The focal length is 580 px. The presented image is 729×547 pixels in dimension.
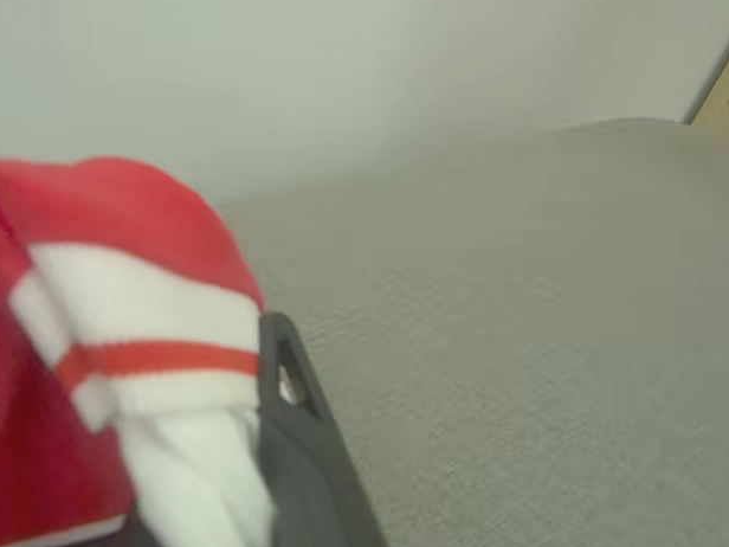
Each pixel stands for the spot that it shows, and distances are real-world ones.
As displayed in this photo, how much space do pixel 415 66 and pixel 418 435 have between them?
61.5 centimetres

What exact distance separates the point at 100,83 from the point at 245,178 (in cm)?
22.3

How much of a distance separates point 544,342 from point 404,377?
112 mm

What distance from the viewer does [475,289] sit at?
46.0 centimetres

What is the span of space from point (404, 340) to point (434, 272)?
0.089 metres

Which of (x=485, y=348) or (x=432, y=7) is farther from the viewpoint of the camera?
(x=432, y=7)

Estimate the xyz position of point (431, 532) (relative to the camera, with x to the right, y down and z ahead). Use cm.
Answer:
(3.3, 12.3, 28.1)

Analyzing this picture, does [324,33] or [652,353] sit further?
[324,33]

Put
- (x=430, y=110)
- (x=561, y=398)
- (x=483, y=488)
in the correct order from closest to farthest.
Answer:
1. (x=483, y=488)
2. (x=561, y=398)
3. (x=430, y=110)

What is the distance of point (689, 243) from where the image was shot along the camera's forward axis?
521mm

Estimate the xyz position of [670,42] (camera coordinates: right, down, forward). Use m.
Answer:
(0.489, -0.372, 1.154)

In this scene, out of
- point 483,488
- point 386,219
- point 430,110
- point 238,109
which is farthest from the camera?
point 430,110

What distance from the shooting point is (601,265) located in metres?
0.519

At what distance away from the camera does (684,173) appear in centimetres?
58.7

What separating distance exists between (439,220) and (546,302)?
11.8cm

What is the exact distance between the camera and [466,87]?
36.02 inches

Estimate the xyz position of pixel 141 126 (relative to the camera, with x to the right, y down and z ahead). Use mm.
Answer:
(-240, -164, 636)

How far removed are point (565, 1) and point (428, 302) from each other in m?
0.668

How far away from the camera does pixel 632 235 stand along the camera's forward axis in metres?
0.538

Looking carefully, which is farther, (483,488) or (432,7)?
(432,7)

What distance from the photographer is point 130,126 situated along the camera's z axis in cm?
62.7

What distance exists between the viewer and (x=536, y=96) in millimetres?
1024

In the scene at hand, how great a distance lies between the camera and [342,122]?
31.88 inches
